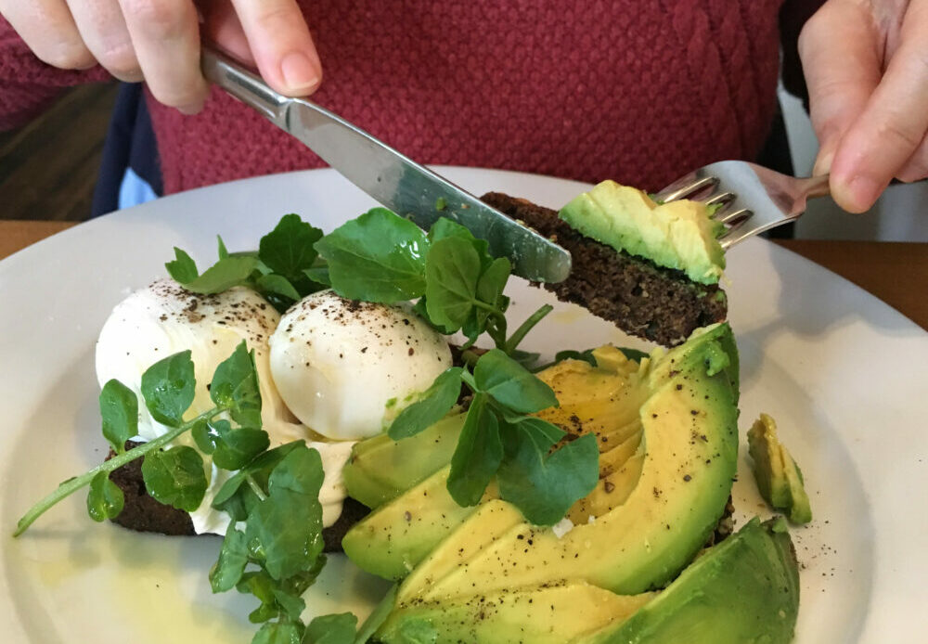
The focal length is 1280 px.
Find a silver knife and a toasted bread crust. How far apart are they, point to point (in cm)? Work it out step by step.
Silver knife: pixel (392, 173), depth ≈ 42.4 cm
Toasted bread crust: pixel (622, 281), depth ≈ 40.9 cm
Gap in the image plane ≈ 8.3 cm
Depth gap = 42.4 − 40.9 = 1.5 cm
Total distance = √(gap in the image plane² + depth gap²) = √(8.3² + 1.5²) = 8.4 cm
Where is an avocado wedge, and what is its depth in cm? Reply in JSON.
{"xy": [647, 510], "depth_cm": 36.8}
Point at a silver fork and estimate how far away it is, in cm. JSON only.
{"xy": [747, 196], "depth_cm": 42.6}
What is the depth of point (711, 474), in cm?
37.7
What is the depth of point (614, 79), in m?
0.528
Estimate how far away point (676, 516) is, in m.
0.368
